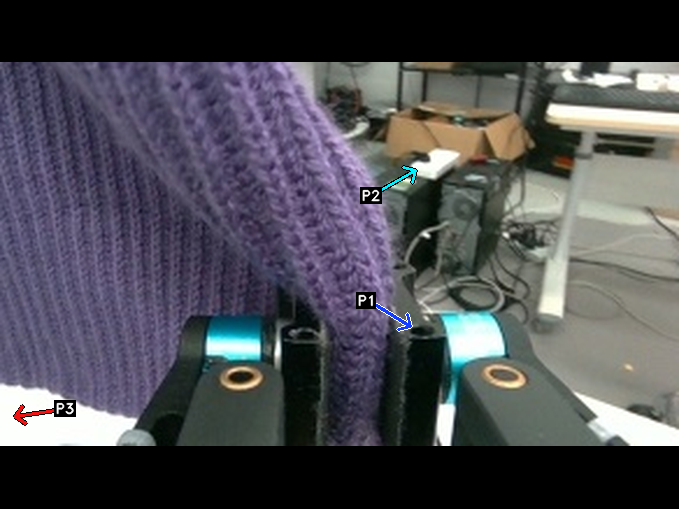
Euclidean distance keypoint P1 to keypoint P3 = 42 centimeters
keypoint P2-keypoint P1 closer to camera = keypoint P1
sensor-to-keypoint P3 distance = 38 centimeters
